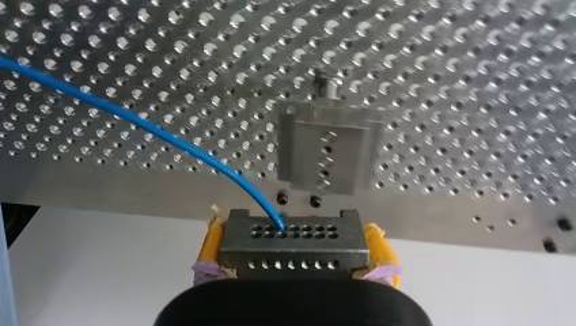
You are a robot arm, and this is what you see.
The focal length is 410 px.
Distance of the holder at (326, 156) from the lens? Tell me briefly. Somewhere near 179 millimetres.
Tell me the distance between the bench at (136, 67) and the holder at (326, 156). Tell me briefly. That's roughly 181 millimetres.
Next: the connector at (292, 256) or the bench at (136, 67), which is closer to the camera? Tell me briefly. Going with the connector.
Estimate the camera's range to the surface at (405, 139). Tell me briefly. About 310 millimetres from the camera.
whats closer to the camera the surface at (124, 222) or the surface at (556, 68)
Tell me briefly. The surface at (556, 68), by the look of it.
